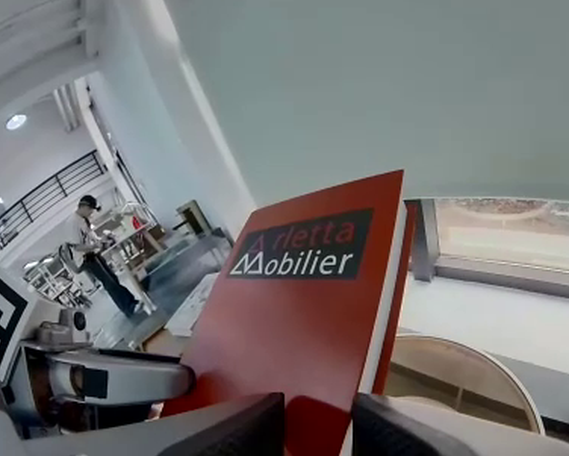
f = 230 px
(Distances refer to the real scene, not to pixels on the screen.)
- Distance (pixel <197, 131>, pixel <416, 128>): 1.111 metres
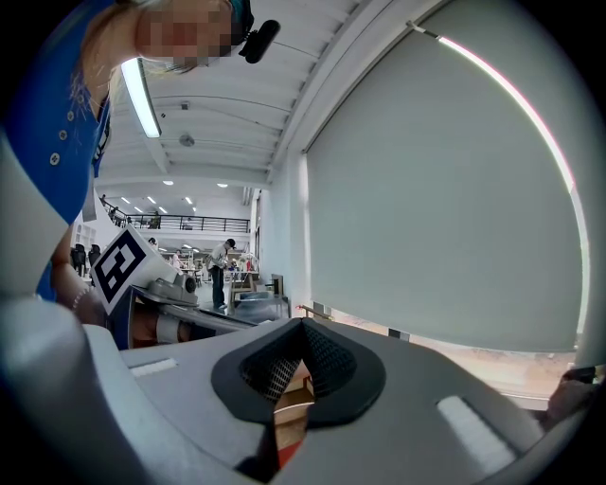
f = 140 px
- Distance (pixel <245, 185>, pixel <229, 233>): 1.999 metres
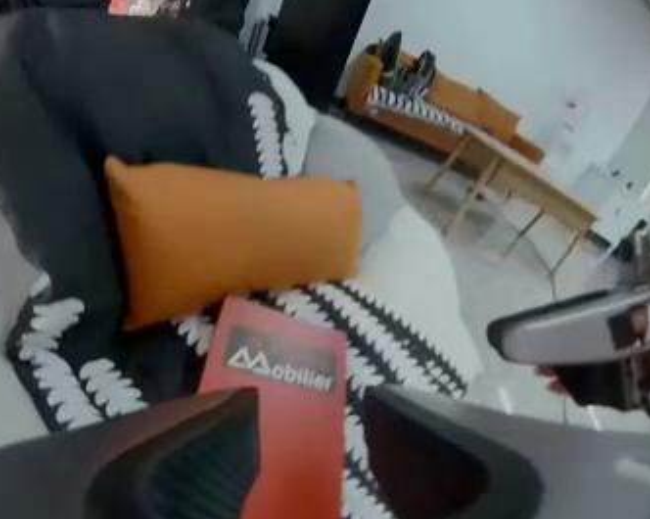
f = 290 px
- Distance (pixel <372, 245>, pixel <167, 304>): 0.390 metres
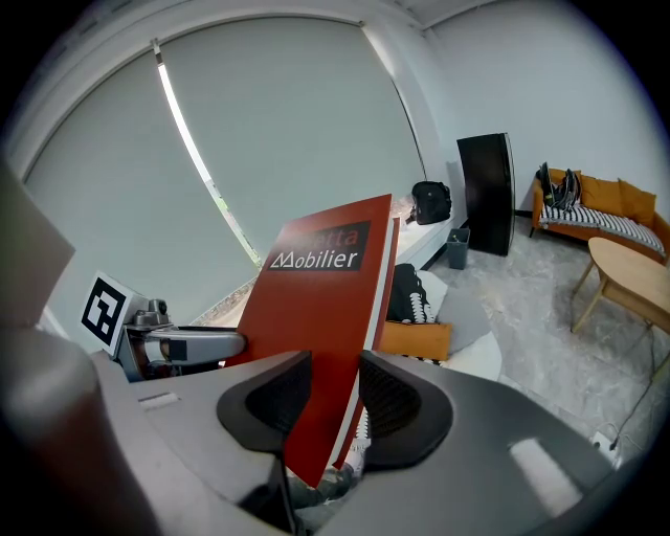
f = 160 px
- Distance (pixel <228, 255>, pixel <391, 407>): 0.951 metres
